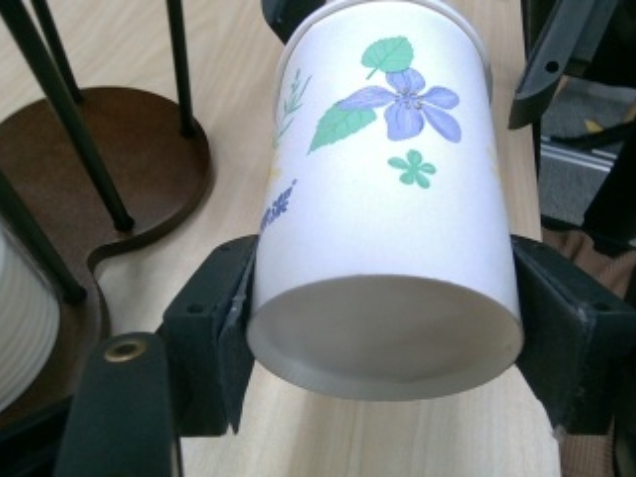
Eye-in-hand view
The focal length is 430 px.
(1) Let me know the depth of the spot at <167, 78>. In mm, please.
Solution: 274
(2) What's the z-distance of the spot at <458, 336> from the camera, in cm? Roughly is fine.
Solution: 7
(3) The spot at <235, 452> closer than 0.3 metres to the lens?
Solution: yes
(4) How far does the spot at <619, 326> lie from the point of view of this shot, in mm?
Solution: 58
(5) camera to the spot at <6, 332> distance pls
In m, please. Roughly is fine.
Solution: 0.14
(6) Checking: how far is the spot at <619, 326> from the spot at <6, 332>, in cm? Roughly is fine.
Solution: 16
